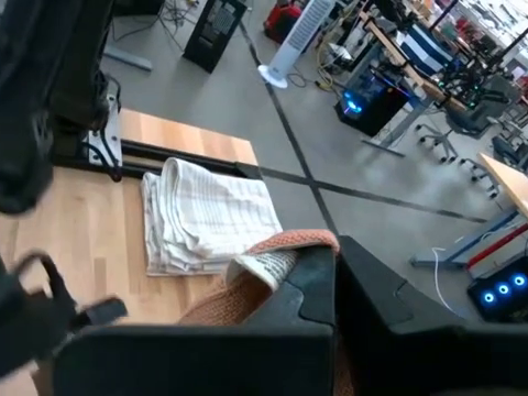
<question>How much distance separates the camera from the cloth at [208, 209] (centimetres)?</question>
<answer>60.8 centimetres</answer>
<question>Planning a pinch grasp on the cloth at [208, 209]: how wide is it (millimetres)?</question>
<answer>230 millimetres</answer>
